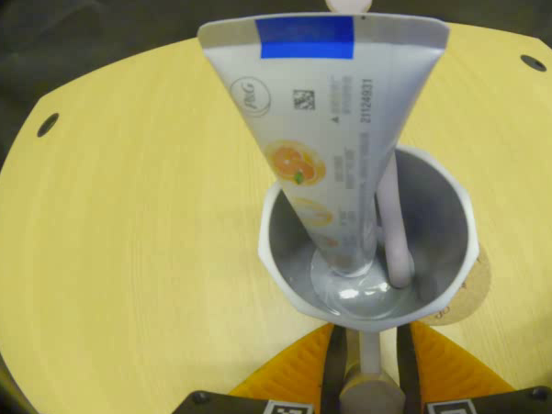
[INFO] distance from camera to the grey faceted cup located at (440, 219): 11.5 cm
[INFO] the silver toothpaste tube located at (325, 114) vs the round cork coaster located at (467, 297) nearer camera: the silver toothpaste tube
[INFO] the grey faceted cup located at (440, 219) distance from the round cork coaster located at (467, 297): 12.9 cm
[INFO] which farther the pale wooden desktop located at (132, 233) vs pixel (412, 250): the pale wooden desktop located at (132, 233)
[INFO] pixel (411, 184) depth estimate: 12.1 cm
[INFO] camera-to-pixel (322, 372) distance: 9.8 cm
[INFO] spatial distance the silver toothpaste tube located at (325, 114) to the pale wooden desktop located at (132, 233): 26.4 cm
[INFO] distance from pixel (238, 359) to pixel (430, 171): 20.3 cm
